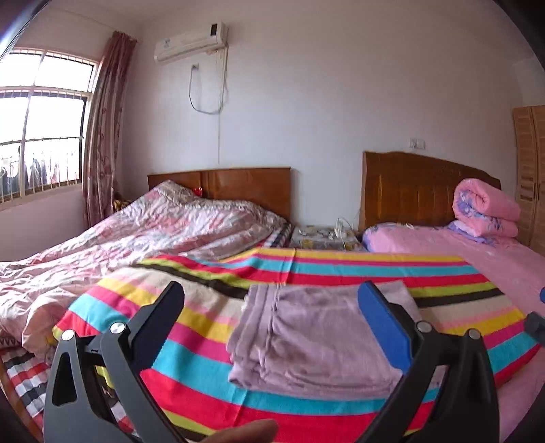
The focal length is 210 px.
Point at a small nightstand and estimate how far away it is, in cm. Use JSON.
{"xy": [320, 238], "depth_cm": 146.7}
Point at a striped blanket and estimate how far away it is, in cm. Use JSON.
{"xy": [211, 327], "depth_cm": 35.4}
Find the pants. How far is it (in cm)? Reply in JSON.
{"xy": [316, 334], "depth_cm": 27.2}
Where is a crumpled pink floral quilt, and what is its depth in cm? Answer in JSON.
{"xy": [136, 238], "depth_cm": 118.2}
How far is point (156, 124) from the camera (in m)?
1.83
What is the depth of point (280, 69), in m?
1.53
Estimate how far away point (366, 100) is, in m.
1.47
